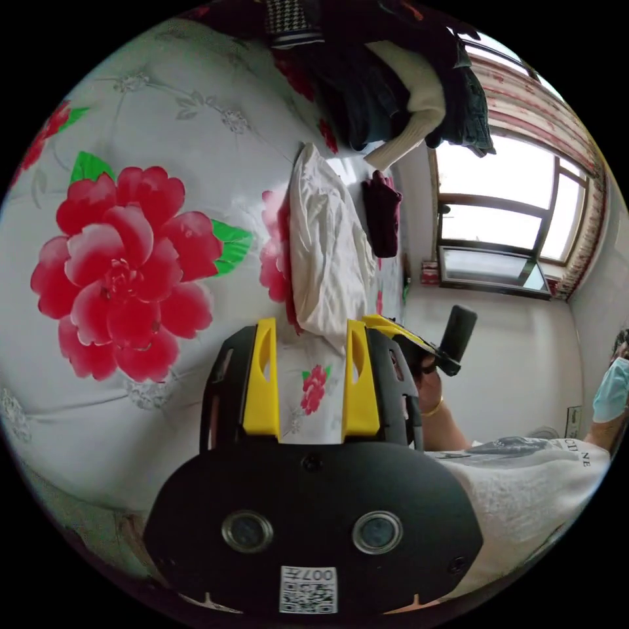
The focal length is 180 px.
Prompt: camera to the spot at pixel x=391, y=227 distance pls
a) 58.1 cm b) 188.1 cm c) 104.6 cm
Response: a

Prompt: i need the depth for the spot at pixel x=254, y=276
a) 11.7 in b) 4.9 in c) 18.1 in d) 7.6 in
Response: d

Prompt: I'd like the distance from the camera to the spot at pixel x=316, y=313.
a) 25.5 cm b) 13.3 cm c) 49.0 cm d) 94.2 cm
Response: a

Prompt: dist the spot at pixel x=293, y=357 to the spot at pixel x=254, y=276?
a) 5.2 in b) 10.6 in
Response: a

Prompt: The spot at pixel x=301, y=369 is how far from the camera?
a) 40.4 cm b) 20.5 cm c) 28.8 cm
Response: c

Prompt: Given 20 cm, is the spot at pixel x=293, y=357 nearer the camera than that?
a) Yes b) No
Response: b

